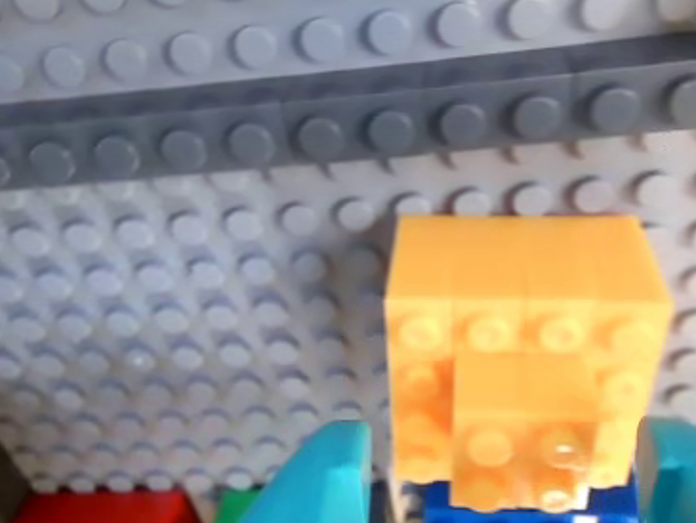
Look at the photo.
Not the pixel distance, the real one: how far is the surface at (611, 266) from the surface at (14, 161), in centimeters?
6.8 centimeters.
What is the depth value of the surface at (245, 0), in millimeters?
73 millimeters.
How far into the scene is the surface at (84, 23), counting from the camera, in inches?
3.0 inches.
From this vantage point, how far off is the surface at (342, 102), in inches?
2.7 inches.
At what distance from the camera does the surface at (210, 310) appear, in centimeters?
9.8 centimeters.
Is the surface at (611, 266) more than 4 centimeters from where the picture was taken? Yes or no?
Yes.
